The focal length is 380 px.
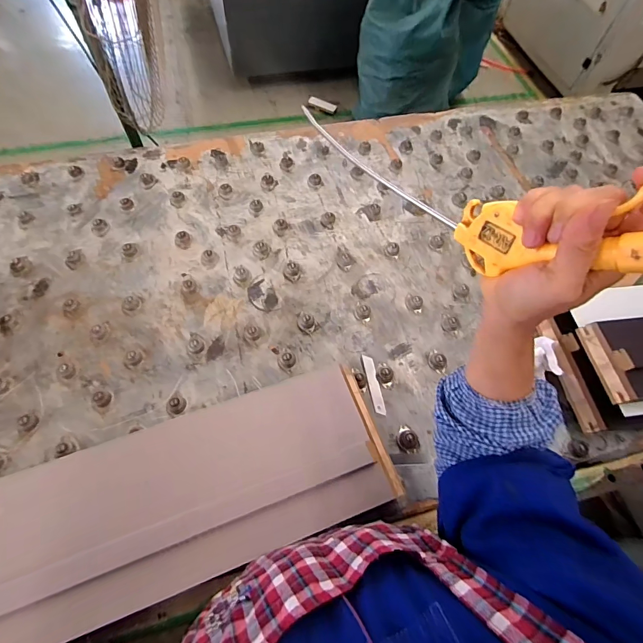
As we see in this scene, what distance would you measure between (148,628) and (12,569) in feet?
0.612

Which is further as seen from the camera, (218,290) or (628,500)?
(628,500)

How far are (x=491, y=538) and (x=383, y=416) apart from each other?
1.020ft

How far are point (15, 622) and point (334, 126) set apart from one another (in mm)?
1076

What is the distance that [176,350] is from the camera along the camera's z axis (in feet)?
2.129

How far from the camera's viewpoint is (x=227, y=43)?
2.289 m

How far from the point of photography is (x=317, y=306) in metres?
0.704

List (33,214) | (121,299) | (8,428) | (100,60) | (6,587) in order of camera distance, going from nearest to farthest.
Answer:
1. (6,587)
2. (8,428)
3. (121,299)
4. (33,214)
5. (100,60)

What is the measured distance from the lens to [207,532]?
0.534m

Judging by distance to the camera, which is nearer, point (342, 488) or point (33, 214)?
point (342, 488)

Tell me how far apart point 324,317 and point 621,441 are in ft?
1.675

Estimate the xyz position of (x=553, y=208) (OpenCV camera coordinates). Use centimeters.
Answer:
(14.7, -7.2, 24.0)

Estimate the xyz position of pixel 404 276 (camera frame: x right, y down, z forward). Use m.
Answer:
(0.163, -0.089, 0.745)

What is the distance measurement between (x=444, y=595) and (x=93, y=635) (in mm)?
463

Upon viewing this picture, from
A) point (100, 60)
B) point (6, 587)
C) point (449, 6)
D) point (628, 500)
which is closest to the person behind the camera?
point (6, 587)

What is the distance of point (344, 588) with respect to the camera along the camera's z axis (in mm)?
283

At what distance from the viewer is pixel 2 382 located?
0.600 metres

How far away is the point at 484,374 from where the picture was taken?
1.075 feet

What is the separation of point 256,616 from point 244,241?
0.626m

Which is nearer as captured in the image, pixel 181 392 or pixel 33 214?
pixel 181 392

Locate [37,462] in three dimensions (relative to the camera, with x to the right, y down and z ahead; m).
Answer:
(-0.414, 0.206, 0.556)

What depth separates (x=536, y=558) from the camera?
26.0 centimetres

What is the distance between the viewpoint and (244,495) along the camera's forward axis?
553mm
